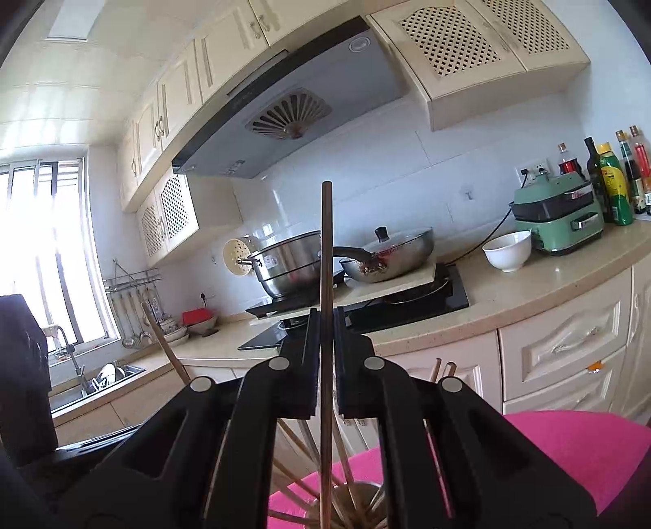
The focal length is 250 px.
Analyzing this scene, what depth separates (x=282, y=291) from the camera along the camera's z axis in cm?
84.6

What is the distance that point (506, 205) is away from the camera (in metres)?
0.790

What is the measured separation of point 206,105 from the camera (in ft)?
2.694

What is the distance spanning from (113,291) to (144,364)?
0.540m

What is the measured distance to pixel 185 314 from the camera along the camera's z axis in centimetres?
139.7

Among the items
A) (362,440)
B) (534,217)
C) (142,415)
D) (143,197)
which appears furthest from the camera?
(143,197)

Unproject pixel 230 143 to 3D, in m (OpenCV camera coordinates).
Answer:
(-0.368, -0.410, 0.846)

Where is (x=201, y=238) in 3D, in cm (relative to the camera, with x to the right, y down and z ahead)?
(-70.2, -7.0, 127.3)

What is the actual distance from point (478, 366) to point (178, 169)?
1.144 metres

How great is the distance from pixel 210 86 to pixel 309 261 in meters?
0.831

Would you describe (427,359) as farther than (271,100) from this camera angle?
No

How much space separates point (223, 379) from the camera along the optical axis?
0.787 metres

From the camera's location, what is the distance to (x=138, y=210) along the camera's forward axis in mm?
1373

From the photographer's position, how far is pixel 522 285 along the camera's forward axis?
426 millimetres

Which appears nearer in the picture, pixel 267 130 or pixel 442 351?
pixel 442 351

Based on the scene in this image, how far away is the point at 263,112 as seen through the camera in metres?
0.734

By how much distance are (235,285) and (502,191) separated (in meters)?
1.484
